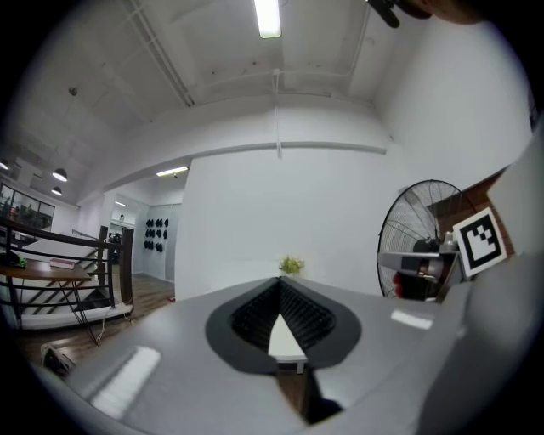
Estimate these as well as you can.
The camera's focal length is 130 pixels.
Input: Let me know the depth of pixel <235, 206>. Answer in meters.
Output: Close to 1.093 meters.
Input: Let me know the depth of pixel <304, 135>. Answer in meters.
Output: Close to 1.168 meters.
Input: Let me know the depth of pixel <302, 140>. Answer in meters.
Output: Close to 1.142 meters.
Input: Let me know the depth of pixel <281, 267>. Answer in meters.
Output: Close to 0.854 meters.
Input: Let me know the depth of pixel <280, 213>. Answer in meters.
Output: Close to 1.046 meters.
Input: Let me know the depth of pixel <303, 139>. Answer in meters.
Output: Close to 1.146 meters.
